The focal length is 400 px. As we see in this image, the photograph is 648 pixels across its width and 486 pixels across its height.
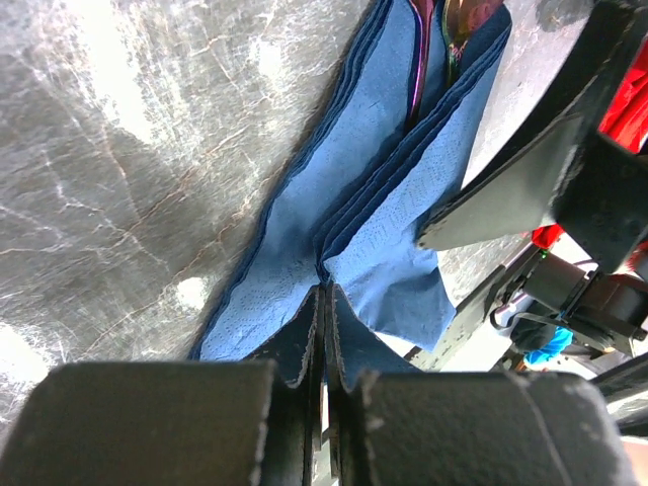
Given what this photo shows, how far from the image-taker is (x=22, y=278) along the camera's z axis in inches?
3.35

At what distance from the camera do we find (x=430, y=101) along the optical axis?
0.154 meters

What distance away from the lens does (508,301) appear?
0.496 metres

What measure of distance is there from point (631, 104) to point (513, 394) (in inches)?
17.25

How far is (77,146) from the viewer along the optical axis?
79 millimetres

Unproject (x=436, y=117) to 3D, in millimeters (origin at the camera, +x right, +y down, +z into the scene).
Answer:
(41, -48, 150)

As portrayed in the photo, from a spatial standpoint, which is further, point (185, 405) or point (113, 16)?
point (113, 16)

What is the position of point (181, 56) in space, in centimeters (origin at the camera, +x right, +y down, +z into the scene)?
(-3.2, -4.0, 8.5)

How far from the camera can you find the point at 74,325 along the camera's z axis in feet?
0.328

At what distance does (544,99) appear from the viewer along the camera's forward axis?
16.8 cm

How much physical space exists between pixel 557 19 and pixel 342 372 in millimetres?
231

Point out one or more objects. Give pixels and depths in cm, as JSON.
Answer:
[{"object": "utensils", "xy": [458, 33], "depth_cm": 14.5}, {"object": "paper napkin", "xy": [370, 193], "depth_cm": 14.8}]

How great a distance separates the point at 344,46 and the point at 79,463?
0.116 m

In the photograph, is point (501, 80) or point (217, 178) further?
point (501, 80)

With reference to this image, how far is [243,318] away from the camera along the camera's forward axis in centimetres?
14.3

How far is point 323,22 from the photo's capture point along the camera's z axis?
0.106 meters

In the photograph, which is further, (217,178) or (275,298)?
(275,298)

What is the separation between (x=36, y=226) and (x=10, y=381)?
0.043 metres
